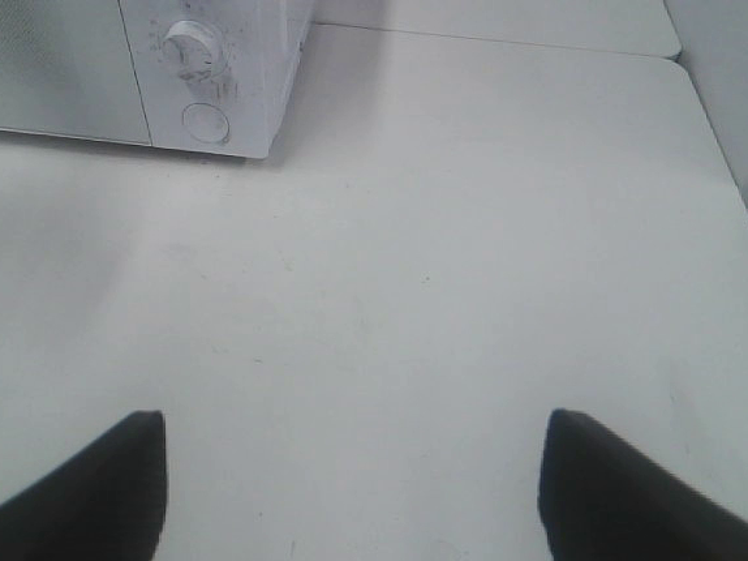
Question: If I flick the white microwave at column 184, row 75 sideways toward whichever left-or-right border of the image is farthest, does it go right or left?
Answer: Right

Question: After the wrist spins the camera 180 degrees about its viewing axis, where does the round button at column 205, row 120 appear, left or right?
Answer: Right

